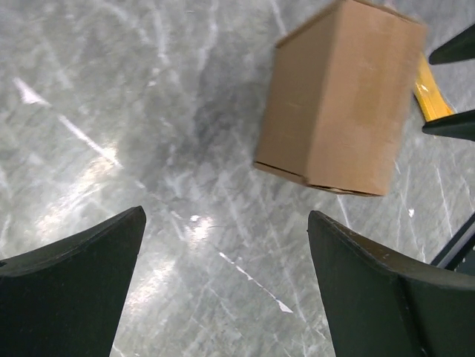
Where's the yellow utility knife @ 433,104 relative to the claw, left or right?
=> right
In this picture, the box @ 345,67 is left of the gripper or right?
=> right
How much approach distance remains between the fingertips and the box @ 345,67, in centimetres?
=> 7.7
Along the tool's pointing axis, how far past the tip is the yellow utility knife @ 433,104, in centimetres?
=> 16.9
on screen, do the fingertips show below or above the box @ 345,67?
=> below
